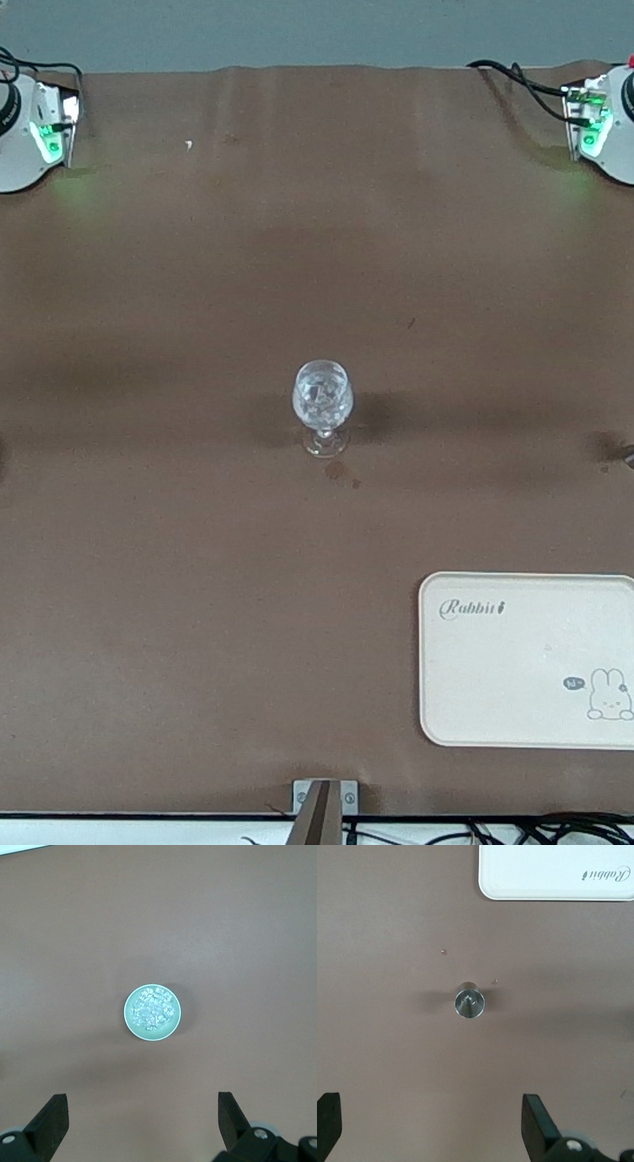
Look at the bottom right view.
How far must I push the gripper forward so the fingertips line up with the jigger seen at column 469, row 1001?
About 34.1cm.
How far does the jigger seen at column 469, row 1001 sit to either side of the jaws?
4.1cm right.
